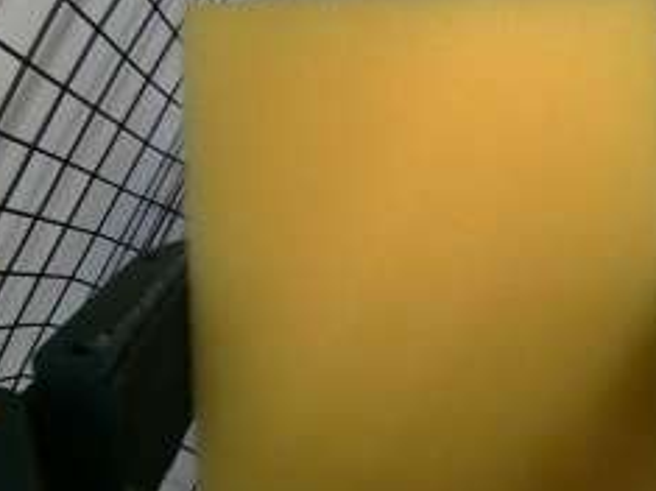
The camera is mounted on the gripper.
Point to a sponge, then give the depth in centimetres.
(439, 277), 7.9cm
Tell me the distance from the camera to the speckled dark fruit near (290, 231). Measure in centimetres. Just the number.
Not visible
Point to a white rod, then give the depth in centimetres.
No white rod in view
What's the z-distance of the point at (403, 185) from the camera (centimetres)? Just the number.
8.0
